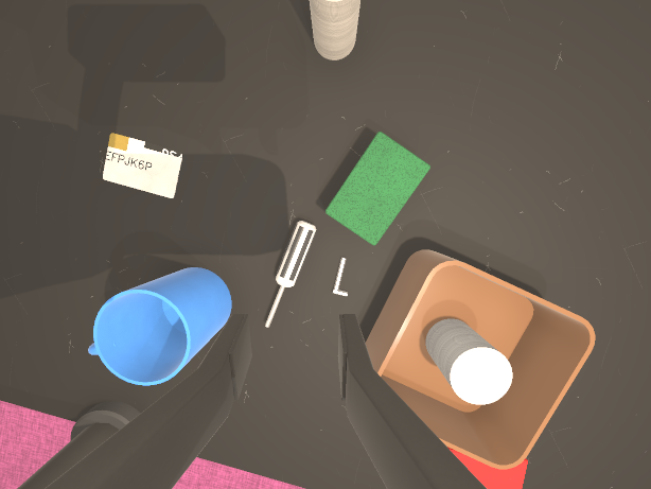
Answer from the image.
> Which one is less deep in the scene, point [243, 458] or point [284, 58]?
It looks like point [284, 58] is nearer.
> how far is the screwdriver seen at [293, 260] from the hex key seen at [339, 278] in real life
I need it in cm.
They're about 5.8 cm apart.
> Is it point [359, 257] or the cylinder seen at [469, 362] that's farther from the camera?
It would be point [359, 257].
> How far away does the hex key seen at [339, 278] sit from the point where this was shot? I need it in cm.
I'd say 32.2 cm.
> Distance from camera to the mug seen at [156, 330]: does it exceed 10 cm? (Y/N)
Y
> How far is the sponge seen at [377, 188] from where the picture was taken? I need it in cm.
That's 27.5 cm.
> With point [549, 416] as zero, what's the depth of the bin seen at [507, 325]? I need it in cm.
Roughly 6.4 cm.
> Can you tell how far the screwdriver seen at [293, 260] is from the camera? I need it in cm.
Looks like 30.3 cm.
